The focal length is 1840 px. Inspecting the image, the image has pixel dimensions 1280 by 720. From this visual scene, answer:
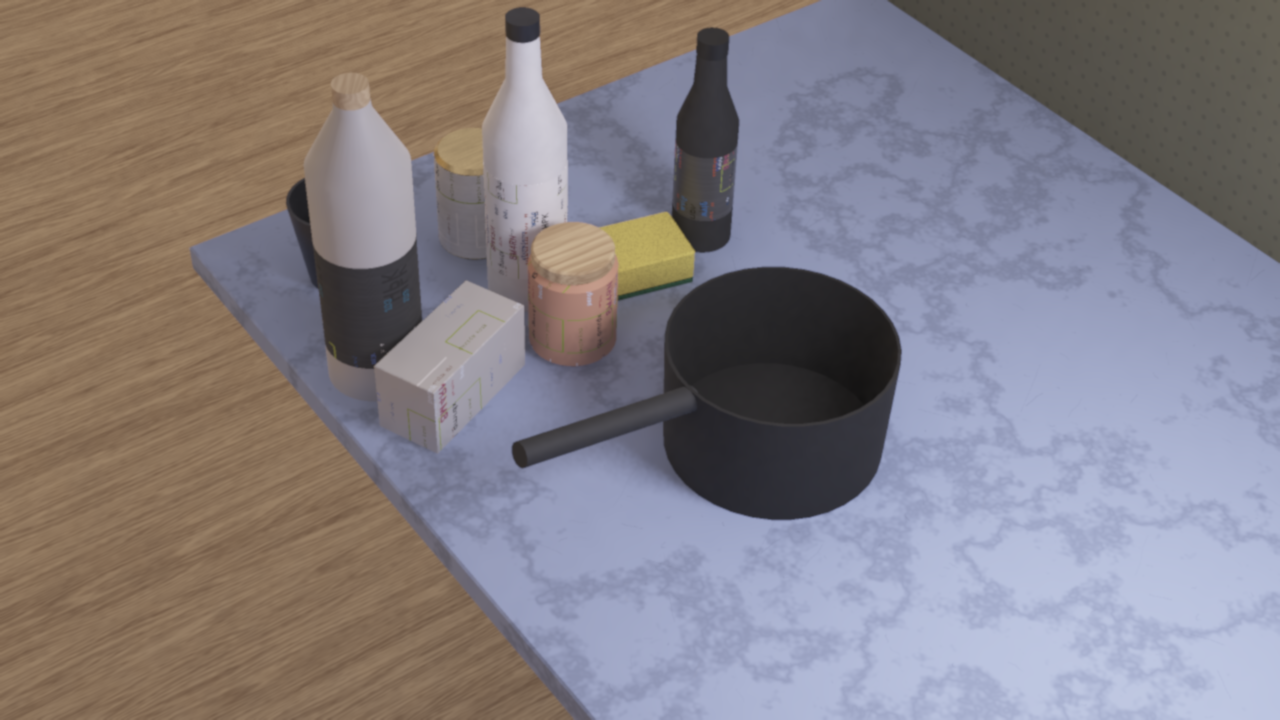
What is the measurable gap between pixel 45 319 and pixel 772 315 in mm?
1728

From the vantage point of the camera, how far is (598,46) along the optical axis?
11.903 feet

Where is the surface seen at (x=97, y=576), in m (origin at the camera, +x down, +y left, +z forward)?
(0.306, 0.767, 2.605)

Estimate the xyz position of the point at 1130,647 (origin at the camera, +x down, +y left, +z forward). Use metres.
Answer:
(0.229, -0.391, 1.467)

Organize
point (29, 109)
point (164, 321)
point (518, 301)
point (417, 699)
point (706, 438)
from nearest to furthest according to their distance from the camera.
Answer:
point (706, 438), point (518, 301), point (417, 699), point (164, 321), point (29, 109)

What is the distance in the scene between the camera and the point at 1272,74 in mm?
1742

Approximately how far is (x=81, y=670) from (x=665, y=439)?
1.23 m

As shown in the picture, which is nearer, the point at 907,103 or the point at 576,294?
the point at 576,294

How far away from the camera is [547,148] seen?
1622 millimetres

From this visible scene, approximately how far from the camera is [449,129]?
134.33 inches

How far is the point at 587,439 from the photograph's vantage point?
56.76 inches

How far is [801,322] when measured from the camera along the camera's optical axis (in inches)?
65.22

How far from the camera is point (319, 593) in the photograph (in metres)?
2.59

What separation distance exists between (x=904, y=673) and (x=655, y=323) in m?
0.45

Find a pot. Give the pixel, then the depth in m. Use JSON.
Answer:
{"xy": [766, 374], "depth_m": 1.683}

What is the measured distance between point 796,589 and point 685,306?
26.6 cm

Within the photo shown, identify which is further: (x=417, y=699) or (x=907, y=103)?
(x=417, y=699)

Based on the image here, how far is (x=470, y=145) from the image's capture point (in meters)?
1.75
